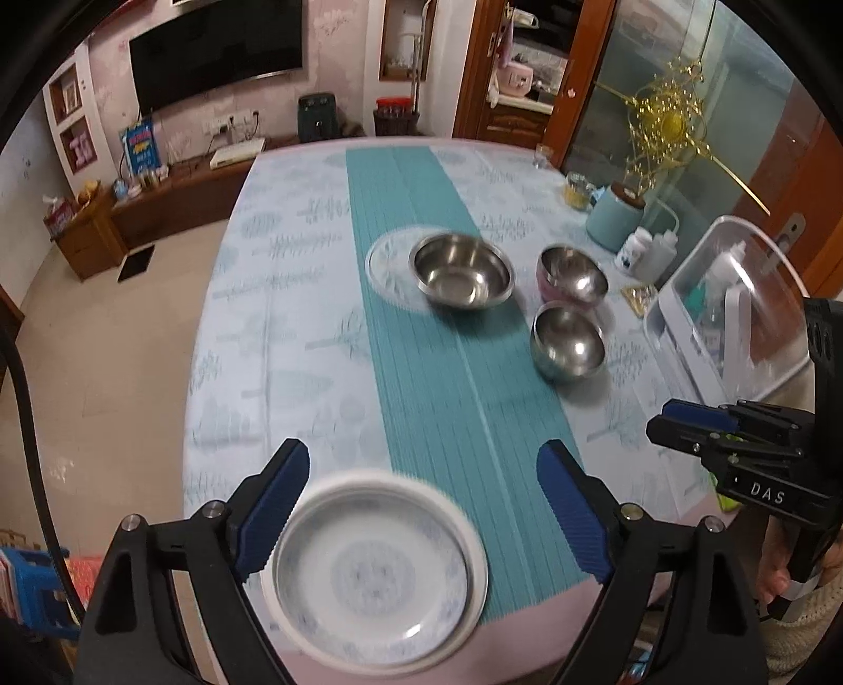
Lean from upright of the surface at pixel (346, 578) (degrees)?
88 deg.
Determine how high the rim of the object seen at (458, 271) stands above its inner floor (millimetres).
48mm.
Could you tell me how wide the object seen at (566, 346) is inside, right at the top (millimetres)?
100mm.
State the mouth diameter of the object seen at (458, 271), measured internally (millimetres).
137mm.
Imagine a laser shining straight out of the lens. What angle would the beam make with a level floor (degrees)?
56 deg.
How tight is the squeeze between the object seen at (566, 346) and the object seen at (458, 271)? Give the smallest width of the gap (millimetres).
47mm.
